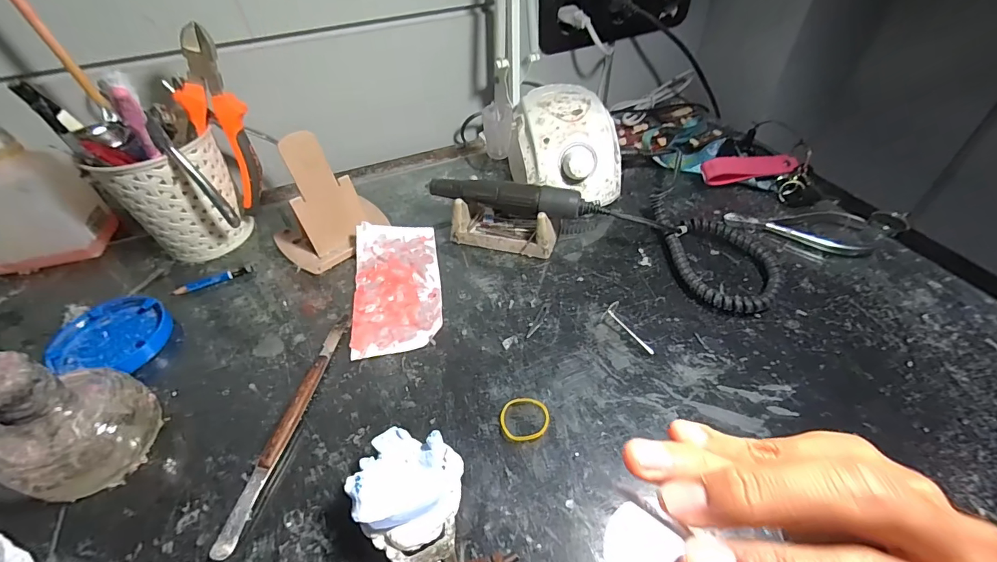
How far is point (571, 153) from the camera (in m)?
0.419
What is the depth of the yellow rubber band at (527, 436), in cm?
29.1
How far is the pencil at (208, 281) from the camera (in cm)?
39.2
